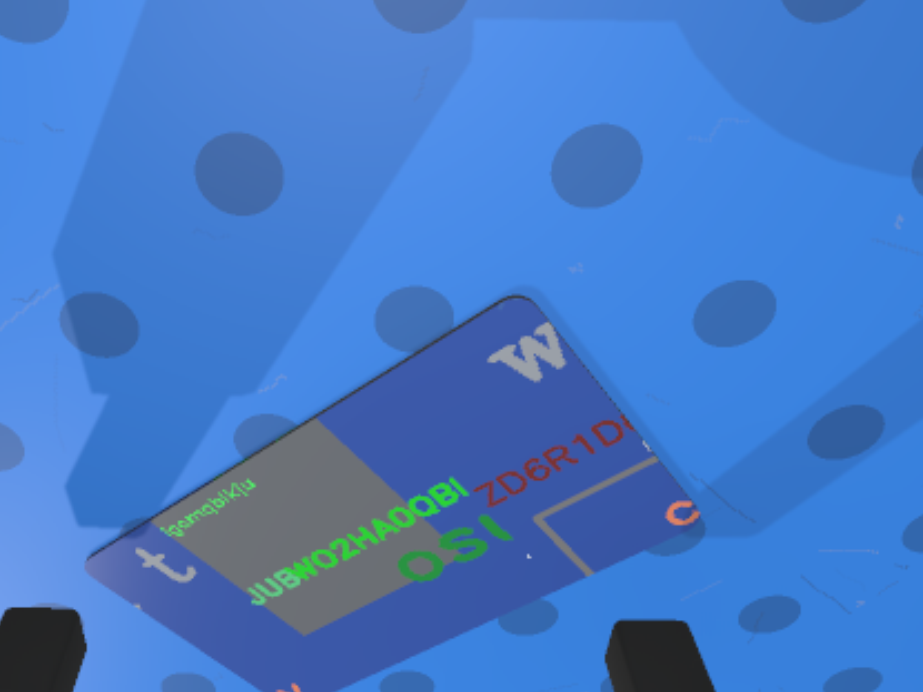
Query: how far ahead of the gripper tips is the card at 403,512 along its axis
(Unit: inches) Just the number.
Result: 0.3
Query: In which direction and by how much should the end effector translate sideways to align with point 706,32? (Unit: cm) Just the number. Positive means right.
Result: +3.8
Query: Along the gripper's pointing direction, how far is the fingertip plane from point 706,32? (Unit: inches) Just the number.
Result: 0.2
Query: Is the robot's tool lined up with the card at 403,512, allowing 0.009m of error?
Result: no
